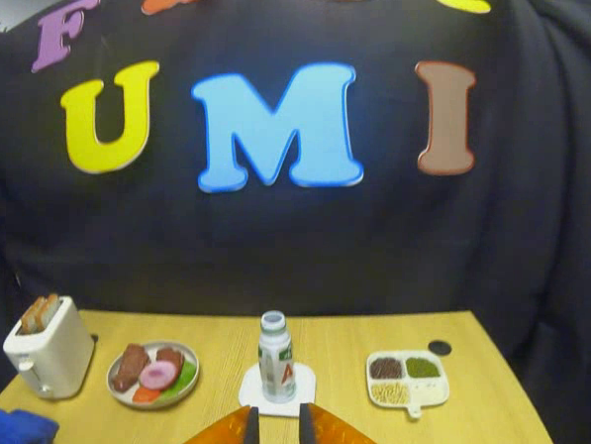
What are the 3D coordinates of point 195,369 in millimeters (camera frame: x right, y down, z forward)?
(-196, 320, 546)

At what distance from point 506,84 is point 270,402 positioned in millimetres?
931

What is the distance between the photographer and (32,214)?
29.85 inches

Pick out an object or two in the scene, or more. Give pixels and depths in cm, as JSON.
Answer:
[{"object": "bottle", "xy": [276, 356], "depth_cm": 44.0}, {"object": "wooden table", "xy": [494, 430], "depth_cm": 35.3}, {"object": "toaster", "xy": [50, 347], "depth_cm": 42.7}]

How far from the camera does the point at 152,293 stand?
0.771 meters

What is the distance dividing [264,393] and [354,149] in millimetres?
566

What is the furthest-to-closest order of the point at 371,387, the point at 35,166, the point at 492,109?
the point at 35,166 → the point at 492,109 → the point at 371,387

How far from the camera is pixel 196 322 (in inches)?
30.16

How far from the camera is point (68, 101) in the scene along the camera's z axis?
668mm

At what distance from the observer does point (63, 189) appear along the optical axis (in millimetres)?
728

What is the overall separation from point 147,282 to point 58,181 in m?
0.425

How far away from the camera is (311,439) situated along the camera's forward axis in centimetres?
9.2

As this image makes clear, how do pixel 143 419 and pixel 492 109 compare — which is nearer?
pixel 143 419

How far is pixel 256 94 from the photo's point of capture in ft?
2.090

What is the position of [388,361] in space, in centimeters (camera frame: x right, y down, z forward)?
(18.8, 30.5, 56.4)

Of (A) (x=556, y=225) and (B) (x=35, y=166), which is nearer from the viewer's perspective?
(A) (x=556, y=225)

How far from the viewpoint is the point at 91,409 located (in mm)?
429

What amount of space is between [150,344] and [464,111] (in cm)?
91.2
